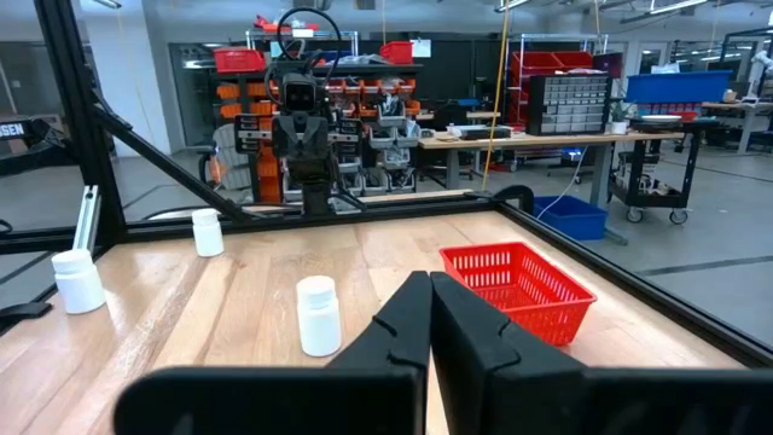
Question: Which direction, as seen by the camera, would carry the white cap at column 70, row 261 away from the bottle at column 315, row 289 rather than toward it: right or left?
Answer: left

Question: If the left and right halves of the photo were swapped, would the white cap at column 70, row 261 end up in the left half?
Answer: no

Question: Should the operator aim the camera further right or left to frame the basket at column 509, row 276 in the middle?
Answer: right

